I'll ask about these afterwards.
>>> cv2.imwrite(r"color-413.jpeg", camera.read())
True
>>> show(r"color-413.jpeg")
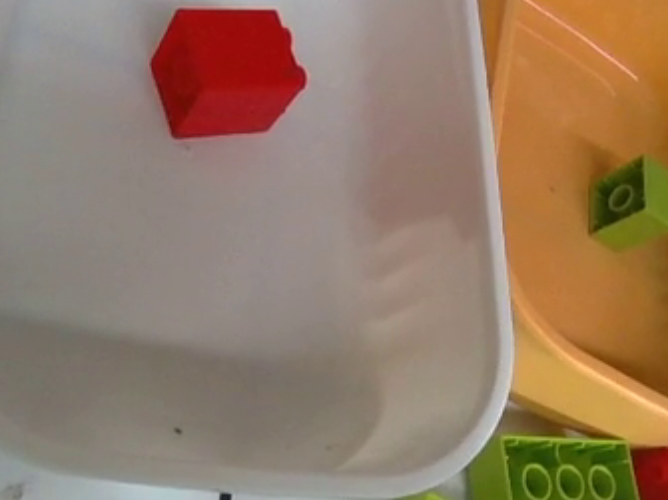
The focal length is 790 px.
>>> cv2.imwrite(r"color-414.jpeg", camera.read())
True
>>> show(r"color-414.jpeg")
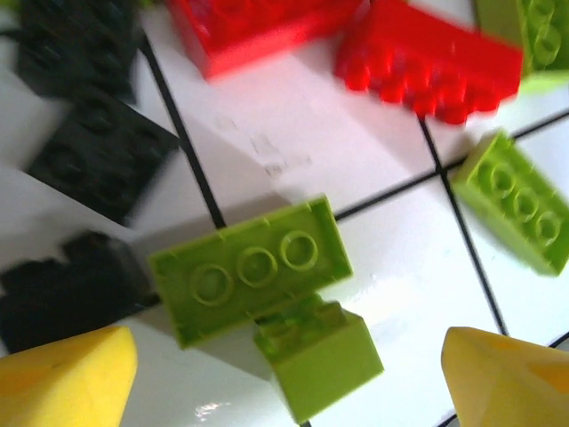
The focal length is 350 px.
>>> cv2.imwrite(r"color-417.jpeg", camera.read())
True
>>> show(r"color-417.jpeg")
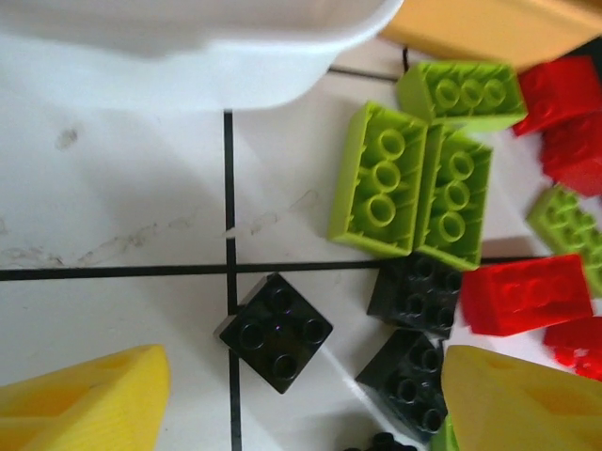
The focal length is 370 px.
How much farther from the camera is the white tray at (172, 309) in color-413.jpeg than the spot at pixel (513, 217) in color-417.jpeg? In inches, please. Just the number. 1.5
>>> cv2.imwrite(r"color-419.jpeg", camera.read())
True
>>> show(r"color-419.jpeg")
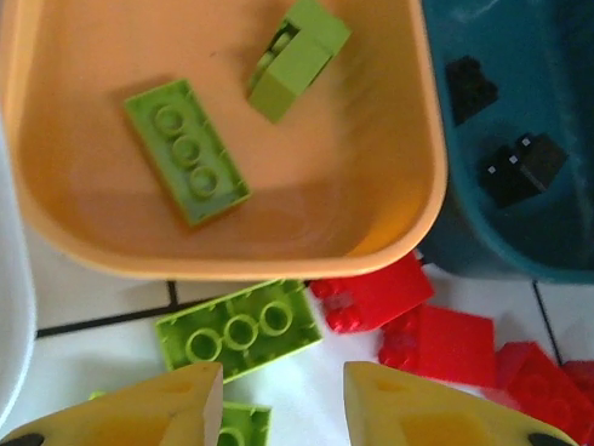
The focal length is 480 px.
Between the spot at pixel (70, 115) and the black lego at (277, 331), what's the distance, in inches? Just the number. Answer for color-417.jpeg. 4.6
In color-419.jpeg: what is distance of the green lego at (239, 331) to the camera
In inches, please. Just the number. 7.7
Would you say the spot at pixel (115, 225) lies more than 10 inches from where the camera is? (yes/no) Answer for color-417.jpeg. No
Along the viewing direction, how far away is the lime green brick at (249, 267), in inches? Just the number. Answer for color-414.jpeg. 4.7
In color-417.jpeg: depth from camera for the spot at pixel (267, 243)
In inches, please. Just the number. 6.3
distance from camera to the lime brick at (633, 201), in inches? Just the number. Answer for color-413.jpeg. 14.0
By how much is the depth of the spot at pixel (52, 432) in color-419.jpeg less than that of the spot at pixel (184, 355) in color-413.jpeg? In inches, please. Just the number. 7.1
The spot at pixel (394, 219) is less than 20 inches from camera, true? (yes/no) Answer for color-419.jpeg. Yes
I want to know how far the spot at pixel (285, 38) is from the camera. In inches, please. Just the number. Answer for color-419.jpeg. 8.9
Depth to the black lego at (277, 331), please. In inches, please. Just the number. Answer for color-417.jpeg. 5.3
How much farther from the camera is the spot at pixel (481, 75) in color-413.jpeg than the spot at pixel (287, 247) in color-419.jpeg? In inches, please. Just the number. 1.4
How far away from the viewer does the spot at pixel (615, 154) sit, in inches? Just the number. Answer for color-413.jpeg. 15.9
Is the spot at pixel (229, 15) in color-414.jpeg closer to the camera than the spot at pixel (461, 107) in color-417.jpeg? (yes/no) Yes
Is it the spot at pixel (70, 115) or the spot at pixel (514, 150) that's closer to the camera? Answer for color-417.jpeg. spot at pixel (70, 115)
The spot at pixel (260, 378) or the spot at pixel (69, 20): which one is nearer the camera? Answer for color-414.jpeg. spot at pixel (69, 20)
